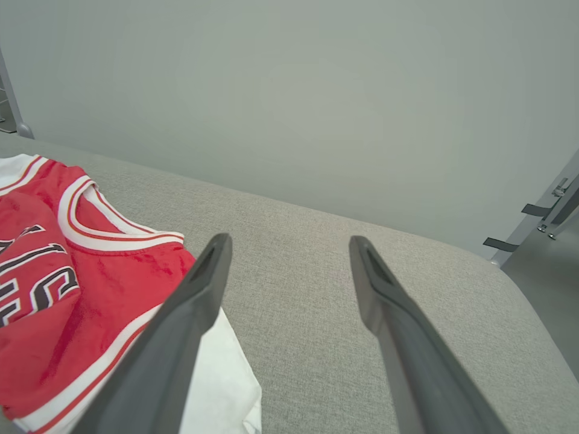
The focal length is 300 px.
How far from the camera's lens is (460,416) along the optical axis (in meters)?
0.054

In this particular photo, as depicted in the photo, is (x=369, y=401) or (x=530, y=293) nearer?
(x=369, y=401)

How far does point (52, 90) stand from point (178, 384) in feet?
2.778

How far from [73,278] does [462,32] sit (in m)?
0.570

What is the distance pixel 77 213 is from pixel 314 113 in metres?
0.411

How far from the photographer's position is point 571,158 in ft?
1.637

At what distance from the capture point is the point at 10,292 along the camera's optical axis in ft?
0.631

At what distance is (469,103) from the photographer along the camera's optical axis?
48.7cm

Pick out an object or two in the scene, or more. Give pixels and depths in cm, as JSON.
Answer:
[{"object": "garment", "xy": [135, 266], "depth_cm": 26.7}]

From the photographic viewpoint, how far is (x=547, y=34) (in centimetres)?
41.2

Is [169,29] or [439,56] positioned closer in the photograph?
[439,56]

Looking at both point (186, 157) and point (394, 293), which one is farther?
point (186, 157)

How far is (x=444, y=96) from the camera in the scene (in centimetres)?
48.9

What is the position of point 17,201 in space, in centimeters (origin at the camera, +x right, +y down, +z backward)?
(-28.1, -1.6, -28.7)

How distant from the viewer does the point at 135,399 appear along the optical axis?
0.176ft

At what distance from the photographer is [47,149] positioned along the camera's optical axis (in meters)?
0.433

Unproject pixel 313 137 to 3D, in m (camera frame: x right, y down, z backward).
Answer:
(0.045, -0.154, -0.575)

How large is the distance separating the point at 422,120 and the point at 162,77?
0.496 metres
